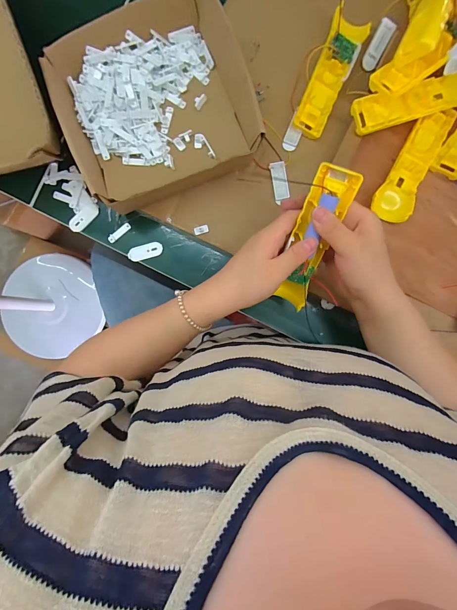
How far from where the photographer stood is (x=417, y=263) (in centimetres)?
42.0

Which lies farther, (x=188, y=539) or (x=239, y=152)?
(x=239, y=152)

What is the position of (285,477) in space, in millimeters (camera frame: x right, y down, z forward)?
(34, 102, 182)

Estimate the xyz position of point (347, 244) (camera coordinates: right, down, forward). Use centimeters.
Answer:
(11.4, -5.8, 29.2)

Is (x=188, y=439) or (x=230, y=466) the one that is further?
(x=188, y=439)

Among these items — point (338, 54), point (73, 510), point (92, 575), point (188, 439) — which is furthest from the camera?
point (338, 54)

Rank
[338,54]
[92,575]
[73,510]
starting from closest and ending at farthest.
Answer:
[92,575] < [73,510] < [338,54]

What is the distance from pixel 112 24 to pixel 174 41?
8.0 cm

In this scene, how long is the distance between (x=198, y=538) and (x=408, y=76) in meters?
0.49

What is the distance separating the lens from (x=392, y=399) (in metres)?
0.24

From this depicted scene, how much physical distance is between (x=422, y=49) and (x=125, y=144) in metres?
0.37

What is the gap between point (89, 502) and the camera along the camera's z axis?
0.579 ft

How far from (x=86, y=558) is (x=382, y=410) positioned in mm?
205

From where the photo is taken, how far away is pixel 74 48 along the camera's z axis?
389mm

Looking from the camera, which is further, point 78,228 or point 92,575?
point 78,228

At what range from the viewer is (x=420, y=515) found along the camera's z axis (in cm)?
16.8

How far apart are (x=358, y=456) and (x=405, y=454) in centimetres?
3.1

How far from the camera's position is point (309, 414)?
0.21 metres

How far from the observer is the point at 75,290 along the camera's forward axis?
1.07m

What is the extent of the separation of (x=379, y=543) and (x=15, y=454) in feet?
0.76

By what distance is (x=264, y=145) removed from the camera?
43.0 centimetres

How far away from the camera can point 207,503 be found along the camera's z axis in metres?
0.17

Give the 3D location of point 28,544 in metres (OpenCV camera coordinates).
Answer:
(-0.099, 0.119, 0.152)
